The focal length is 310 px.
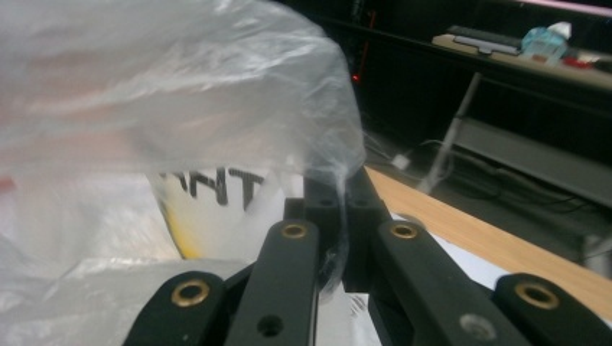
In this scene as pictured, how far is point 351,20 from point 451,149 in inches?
38.22

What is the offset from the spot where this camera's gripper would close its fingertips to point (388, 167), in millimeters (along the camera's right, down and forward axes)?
(450, -33, 1612)

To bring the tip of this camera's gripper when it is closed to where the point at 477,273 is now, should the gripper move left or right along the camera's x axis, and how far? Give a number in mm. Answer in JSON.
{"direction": "right", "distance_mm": 164}

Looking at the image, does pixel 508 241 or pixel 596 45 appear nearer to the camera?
pixel 508 241

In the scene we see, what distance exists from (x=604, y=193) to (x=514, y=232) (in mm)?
360

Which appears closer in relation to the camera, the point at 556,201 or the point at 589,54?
the point at 589,54

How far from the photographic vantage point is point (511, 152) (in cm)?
141.8

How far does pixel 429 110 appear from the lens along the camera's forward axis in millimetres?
1619

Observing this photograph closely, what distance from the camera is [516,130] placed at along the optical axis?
137.9 centimetres

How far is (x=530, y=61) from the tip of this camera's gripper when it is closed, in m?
1.117

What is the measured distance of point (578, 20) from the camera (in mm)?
1119

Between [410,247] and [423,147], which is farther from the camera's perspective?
[423,147]

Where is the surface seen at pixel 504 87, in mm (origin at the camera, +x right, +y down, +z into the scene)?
(847, -365, 1326)

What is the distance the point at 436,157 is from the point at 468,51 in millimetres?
713

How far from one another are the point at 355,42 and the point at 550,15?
3.229 feet

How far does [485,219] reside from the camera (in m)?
1.500

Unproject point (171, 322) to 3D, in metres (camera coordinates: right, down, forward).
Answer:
(-0.021, 0.024, 0.049)

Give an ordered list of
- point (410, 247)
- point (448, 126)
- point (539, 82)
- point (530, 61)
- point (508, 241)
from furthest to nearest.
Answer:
point (448, 126) > point (530, 61) > point (539, 82) > point (508, 241) > point (410, 247)

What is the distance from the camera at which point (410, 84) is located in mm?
1697

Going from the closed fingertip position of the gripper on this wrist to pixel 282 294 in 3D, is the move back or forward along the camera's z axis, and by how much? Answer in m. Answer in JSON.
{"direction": "back", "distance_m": 0.059}

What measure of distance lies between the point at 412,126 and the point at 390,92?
0.814 ft

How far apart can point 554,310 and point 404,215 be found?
363 mm

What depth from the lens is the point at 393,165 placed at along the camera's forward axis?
1745 mm

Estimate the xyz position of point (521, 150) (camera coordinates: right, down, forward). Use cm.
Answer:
(96.7, -9.9, 139.3)

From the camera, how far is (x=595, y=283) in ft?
1.138

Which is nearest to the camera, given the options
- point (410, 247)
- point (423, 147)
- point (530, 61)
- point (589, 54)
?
point (410, 247)

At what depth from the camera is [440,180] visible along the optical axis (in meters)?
1.704
